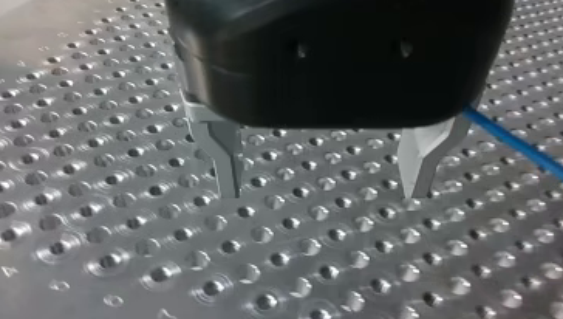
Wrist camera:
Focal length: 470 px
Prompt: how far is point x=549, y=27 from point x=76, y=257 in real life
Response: 40.7cm

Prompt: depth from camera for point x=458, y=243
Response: 20.1cm

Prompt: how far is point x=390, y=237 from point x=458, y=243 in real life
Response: 3.0cm

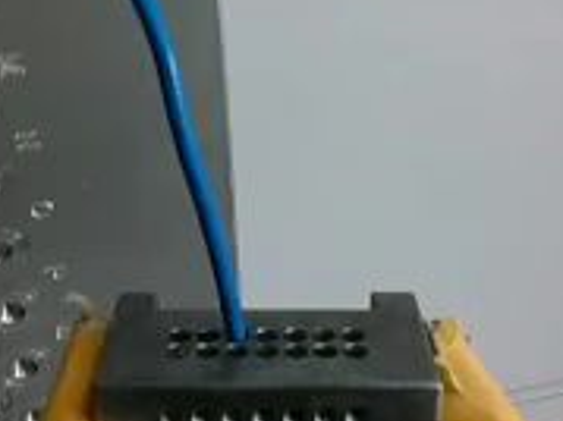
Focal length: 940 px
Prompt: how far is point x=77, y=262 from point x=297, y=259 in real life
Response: 87.0cm

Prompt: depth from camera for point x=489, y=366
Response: 129.2cm

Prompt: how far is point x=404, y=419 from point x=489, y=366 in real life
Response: 122.1cm

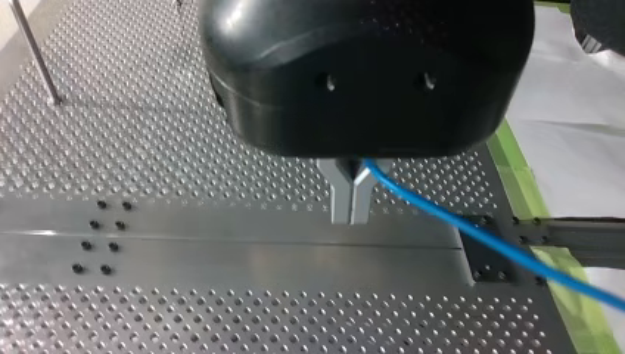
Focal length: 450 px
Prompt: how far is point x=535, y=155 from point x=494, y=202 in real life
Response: 13.6cm

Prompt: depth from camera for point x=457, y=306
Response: 50.6cm

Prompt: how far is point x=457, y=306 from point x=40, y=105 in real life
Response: 64.3cm

